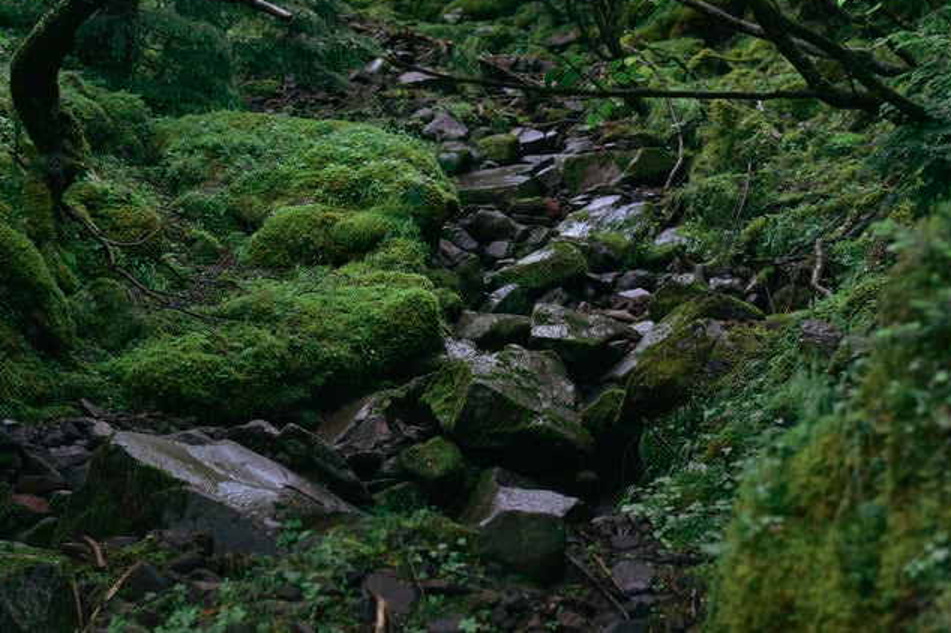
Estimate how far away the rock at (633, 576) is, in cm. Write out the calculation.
Edge pixels: (610, 574), (655, 574)
Physical size ≈ 15.8 cm
Size in the image = 655 − 610 = 45 px
Focal length ≈ 960 px
Distance from the camera = focal length × physical size ÷ size in the image = 960 × 15.8 ÷ 45 = 337.1 cm
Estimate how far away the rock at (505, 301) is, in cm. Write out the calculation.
Edge pixels: (486, 298), (532, 300)
Physical size ≈ 34.2 cm
Size in the image = √((532 − 486)² + (300 − 298)²) = 46 px
Distance from the camera = focal length × physical size ÷ size in the image = 960 × 34.2 ÷ 46 = 713.7 cm
